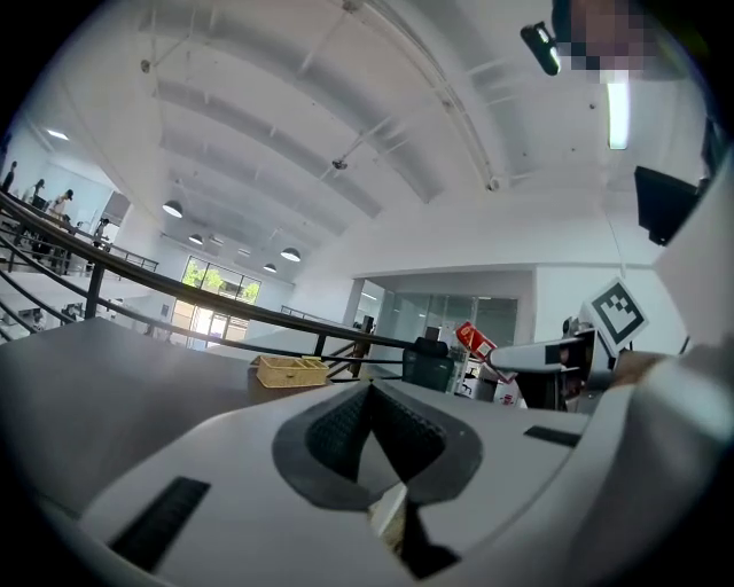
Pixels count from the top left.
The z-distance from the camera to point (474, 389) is 3.839 meters.
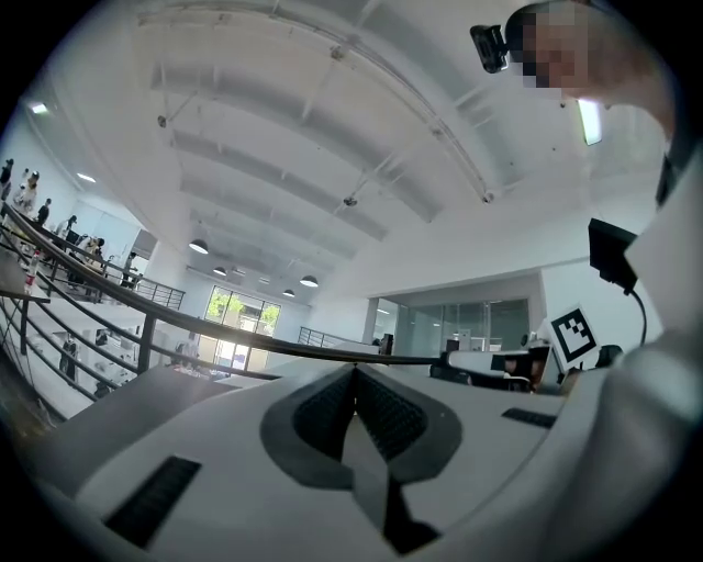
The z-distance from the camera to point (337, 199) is 3.316 meters.
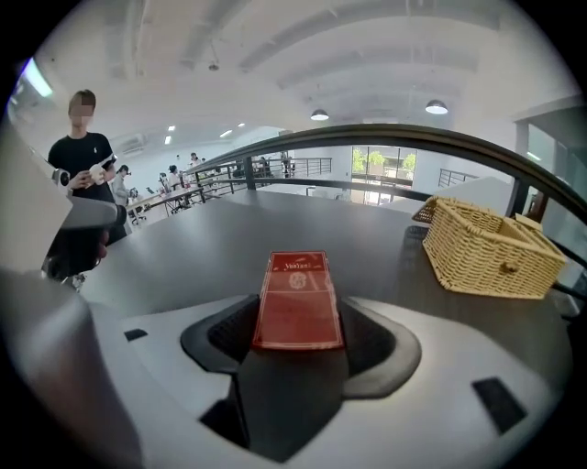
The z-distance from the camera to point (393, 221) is 0.316 meters.
